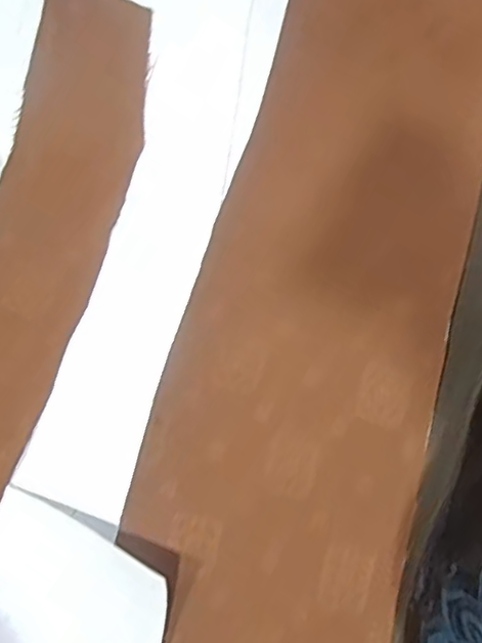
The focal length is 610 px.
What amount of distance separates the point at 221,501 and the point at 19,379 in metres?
0.147

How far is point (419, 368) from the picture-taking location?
377 mm

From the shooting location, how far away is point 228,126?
0.392 m

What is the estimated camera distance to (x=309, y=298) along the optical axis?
1.262 ft

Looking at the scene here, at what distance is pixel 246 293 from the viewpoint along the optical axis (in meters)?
0.388

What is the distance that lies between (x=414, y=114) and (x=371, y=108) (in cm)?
2.9

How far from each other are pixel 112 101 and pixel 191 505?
0.263 meters

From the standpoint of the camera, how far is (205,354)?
38.6 centimetres

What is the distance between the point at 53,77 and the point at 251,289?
193 mm

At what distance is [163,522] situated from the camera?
0.379 m

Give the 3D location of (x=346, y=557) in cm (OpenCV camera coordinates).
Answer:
(6.4, 14.0, 37.8)

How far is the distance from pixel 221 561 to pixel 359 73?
0.326 metres

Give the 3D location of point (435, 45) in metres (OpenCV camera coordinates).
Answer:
(0.133, -0.188, 0.394)

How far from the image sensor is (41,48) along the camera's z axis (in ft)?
1.286

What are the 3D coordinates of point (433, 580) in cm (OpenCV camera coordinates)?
(8.4, 11.1, 27.4)

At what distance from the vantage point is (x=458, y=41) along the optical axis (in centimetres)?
39.1

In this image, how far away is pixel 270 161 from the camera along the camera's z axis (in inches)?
15.52

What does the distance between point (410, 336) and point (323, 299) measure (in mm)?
58
